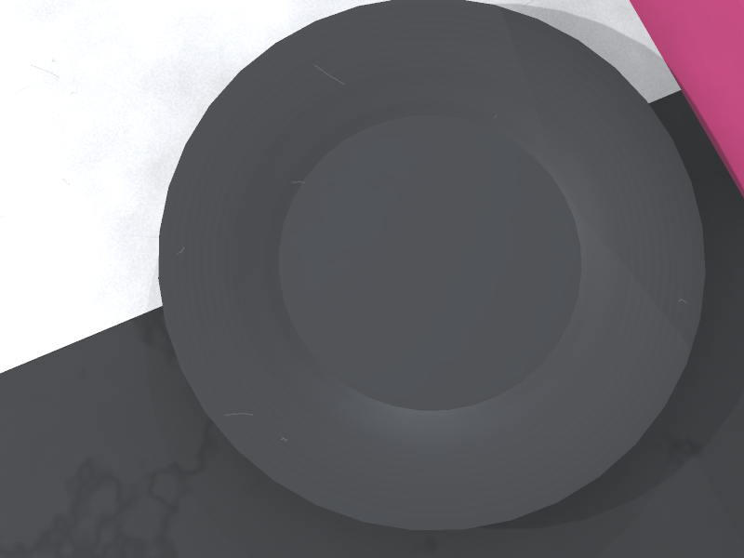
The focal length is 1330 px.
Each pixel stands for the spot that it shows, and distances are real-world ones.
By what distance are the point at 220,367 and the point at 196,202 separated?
57mm

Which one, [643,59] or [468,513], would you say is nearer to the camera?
[468,513]

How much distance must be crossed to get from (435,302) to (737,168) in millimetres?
113

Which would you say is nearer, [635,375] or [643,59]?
[635,375]

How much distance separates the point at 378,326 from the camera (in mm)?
445

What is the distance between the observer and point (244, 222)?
44.6cm

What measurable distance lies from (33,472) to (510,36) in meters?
0.218

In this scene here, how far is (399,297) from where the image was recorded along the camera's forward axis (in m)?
0.447

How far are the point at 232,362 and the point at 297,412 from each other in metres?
0.027

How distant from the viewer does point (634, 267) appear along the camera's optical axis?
443mm

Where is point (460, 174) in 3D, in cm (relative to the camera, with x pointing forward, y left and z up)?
(45.6, -3.1, 3.6)

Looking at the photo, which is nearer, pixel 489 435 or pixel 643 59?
pixel 489 435

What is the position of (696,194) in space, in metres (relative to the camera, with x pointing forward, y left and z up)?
(0.459, -0.112, 0.029)

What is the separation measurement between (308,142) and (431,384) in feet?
0.305

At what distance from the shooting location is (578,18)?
0.472 m

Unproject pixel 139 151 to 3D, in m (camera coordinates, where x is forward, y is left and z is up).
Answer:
(0.461, 0.081, 0.045)

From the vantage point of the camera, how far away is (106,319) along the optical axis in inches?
17.68

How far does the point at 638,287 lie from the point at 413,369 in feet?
0.261

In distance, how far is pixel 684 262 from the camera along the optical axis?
0.440 m

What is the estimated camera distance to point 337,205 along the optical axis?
0.453 metres

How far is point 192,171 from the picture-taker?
1.461ft
